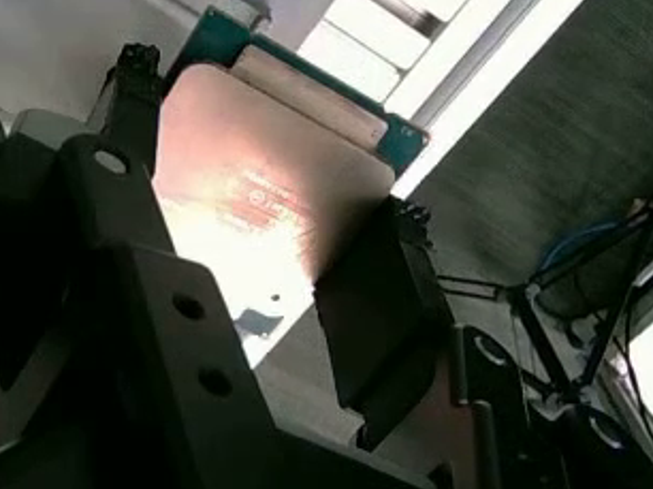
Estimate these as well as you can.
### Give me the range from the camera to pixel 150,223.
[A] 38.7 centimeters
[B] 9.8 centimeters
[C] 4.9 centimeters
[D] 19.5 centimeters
[B]

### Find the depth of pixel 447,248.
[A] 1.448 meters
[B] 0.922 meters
[A]

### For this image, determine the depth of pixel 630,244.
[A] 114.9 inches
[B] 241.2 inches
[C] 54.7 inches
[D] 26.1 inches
[C]

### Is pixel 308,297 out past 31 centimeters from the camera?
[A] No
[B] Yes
[A]

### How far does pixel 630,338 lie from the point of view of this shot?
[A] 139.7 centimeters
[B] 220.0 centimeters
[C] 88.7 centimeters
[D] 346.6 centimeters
[A]

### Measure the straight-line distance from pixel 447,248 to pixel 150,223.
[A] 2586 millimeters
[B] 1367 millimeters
[B]

